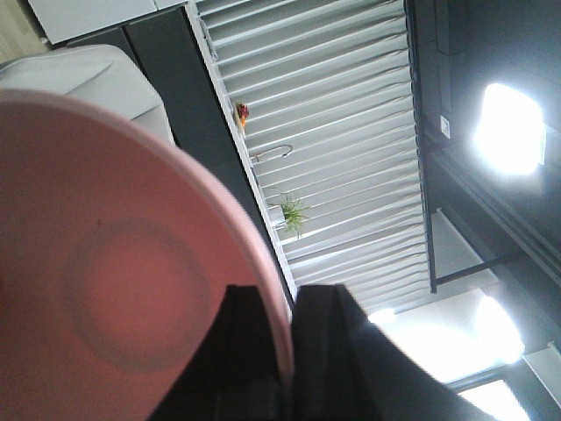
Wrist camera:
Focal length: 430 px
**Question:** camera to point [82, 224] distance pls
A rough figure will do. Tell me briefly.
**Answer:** Depth: 6 inches.

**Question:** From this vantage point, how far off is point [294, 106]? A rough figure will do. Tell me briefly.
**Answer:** Point [294, 106] sits about 150 inches away.

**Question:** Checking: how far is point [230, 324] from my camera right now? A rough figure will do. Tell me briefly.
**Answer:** I'd estimate 4 inches.

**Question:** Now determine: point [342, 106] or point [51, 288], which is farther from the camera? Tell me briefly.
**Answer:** Point [342, 106] is further away.

